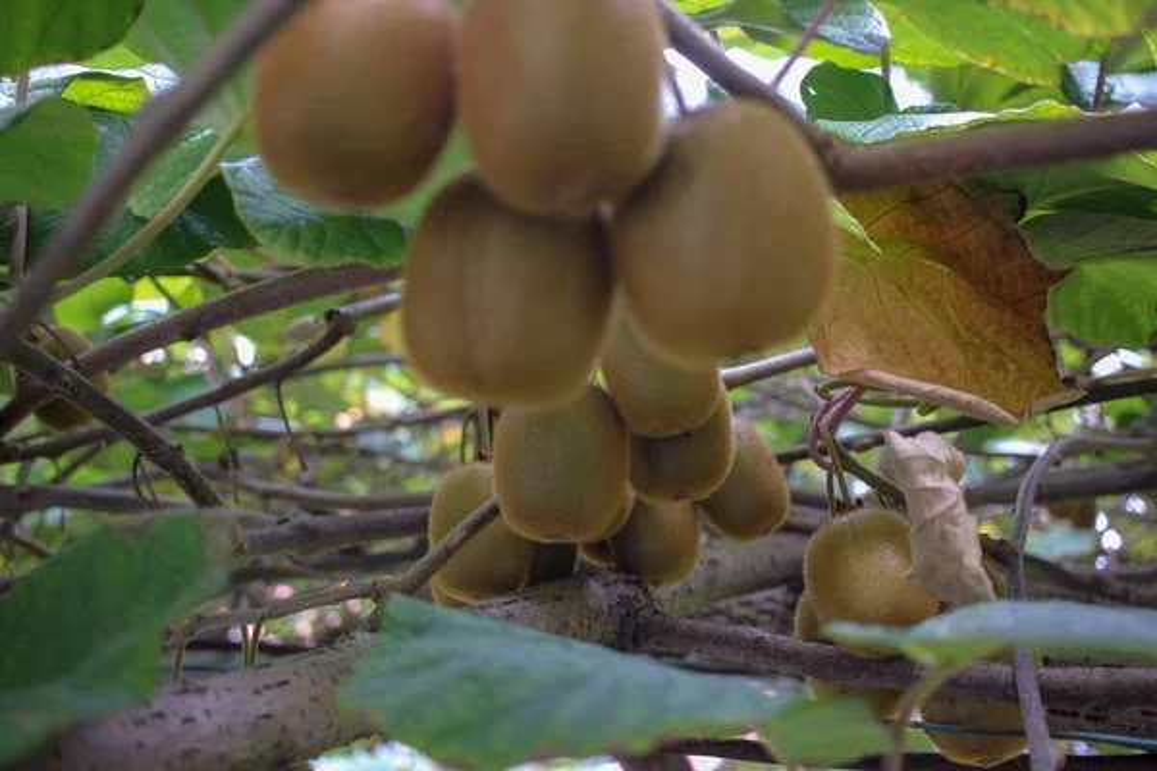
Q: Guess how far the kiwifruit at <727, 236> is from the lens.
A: Depth: 40.3 cm.
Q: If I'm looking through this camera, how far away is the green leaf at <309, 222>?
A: Close to 57.7 cm.
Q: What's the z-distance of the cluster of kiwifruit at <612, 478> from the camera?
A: 57.7 cm from the camera.
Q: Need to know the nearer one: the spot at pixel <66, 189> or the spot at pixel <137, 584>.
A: The spot at pixel <137, 584> is closer.
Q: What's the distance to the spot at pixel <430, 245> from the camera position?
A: Looks like 42.3 cm.
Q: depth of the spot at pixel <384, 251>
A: The camera is 57.8 cm from the spot at pixel <384, 251>.
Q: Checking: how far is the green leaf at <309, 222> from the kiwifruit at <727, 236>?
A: ~21.6 cm
